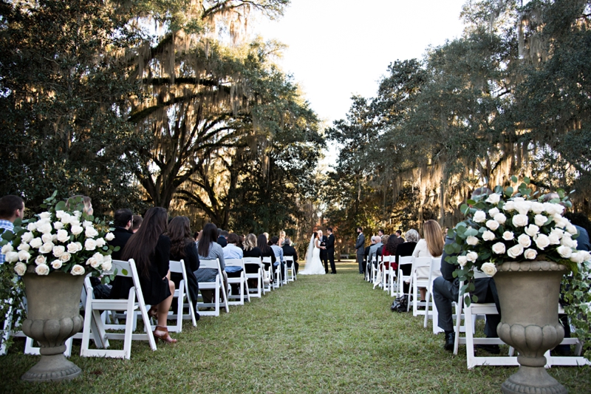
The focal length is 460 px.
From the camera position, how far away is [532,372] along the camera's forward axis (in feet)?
8.23

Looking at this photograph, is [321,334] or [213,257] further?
[213,257]

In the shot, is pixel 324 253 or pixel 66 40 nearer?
pixel 66 40

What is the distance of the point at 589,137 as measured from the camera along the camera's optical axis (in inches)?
420

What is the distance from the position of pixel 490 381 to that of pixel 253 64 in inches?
520

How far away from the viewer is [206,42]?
515 inches

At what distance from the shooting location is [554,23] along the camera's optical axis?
1243 cm

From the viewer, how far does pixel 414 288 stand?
569 centimetres

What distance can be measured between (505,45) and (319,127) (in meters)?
9.08

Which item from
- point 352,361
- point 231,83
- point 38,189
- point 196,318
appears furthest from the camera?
point 231,83

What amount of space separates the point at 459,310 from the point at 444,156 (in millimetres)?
13204

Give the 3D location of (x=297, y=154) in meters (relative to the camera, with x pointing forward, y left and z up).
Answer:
(22.64, -0.09, 2.10)

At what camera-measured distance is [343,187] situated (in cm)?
2686

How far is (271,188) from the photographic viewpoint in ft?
72.2

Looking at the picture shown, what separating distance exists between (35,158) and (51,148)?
0.36 m

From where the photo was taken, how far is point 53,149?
30.6 feet

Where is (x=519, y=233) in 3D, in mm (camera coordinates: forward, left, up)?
(2574, -1249, -202)

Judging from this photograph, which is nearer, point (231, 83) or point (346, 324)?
point (346, 324)

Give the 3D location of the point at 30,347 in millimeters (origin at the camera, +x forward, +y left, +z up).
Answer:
(3705, 2124, -1203)

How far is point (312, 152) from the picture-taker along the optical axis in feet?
75.2

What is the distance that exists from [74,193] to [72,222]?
275 inches

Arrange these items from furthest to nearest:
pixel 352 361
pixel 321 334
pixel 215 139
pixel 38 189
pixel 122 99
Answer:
pixel 215 139, pixel 122 99, pixel 38 189, pixel 321 334, pixel 352 361

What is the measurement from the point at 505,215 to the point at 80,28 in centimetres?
996
